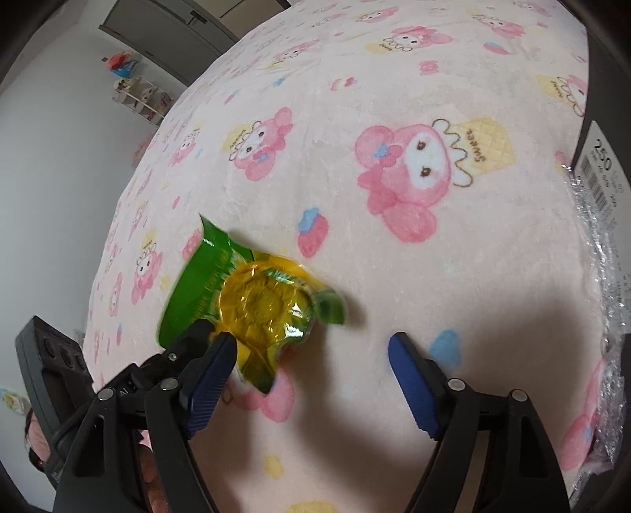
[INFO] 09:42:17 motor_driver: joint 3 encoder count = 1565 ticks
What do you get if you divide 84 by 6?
Dividing 84 by 6 gives 14.
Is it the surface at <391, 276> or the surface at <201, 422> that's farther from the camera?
The surface at <391, 276> is further away.
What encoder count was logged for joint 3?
1565 ticks
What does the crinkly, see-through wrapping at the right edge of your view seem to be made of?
It seems to be made of clear plastic.
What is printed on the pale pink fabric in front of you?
Pink cartoon characters and strawberries
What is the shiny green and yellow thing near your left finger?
A small plastic wrapper or packet
